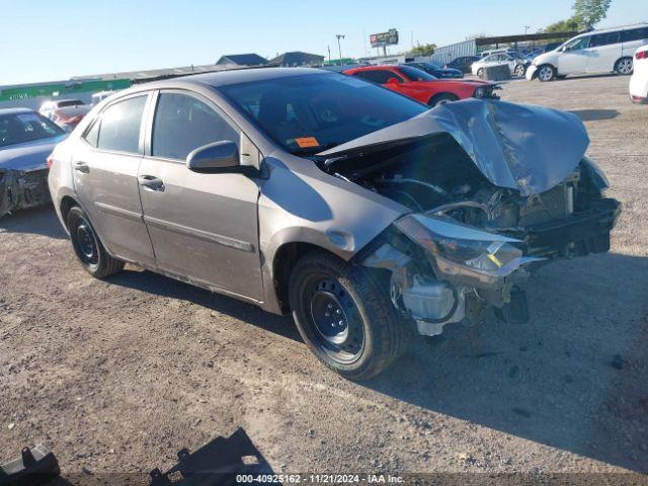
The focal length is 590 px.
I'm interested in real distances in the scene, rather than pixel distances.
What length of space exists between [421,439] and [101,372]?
88.5 inches

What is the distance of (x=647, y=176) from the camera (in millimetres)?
6988

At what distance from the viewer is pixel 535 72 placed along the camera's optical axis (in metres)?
27.0

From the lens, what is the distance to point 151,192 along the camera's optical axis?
434 centimetres

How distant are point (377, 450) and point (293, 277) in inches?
45.1

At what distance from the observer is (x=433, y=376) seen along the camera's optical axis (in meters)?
3.49

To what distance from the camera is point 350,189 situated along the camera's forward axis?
130 inches

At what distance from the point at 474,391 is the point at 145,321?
8.79 ft

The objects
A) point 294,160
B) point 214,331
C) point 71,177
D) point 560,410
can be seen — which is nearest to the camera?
point 560,410

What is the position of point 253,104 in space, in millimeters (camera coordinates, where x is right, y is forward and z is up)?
(-475, 4016, 934)

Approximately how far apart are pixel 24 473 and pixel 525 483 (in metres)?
2.29

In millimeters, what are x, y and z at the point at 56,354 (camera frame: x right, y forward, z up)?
(-1954, 4336, -816)

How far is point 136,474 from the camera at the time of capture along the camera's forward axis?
2.95 meters

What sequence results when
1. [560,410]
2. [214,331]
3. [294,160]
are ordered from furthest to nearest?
[214,331] → [294,160] → [560,410]

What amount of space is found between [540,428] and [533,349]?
2.51 ft

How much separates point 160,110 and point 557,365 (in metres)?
3.24

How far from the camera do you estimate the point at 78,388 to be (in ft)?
12.6

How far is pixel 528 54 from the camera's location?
1882 inches

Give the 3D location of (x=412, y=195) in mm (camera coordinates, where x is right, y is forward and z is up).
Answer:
(527, 3535, 280)

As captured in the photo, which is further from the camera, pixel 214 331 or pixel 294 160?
pixel 214 331

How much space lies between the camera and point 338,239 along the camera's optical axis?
126 inches

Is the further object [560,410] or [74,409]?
[74,409]

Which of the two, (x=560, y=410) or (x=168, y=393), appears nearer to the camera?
(x=560, y=410)
